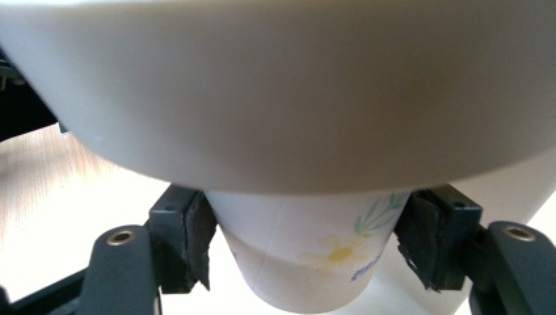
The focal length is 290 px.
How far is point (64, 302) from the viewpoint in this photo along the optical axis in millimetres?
60

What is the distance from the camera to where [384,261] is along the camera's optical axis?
6.48 inches

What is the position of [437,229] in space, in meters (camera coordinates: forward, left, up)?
(0.071, -0.040, -0.018)

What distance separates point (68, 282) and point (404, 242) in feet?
0.285

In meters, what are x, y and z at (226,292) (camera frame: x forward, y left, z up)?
(0.179, 0.032, -0.085)

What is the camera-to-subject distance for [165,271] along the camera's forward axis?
0.072 meters

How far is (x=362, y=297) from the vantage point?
6.58 inches

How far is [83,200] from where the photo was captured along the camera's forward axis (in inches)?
10.44

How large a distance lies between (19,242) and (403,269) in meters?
0.293

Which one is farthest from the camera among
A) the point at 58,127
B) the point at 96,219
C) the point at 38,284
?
the point at 58,127

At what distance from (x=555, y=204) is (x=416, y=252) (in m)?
0.228

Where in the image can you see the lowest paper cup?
(308,256)

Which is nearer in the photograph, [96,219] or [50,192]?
[96,219]

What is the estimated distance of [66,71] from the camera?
4.5 centimetres

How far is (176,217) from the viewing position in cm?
6.8

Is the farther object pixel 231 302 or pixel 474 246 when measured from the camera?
pixel 231 302

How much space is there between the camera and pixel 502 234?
0.063 m

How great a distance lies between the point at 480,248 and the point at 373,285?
0.117 metres
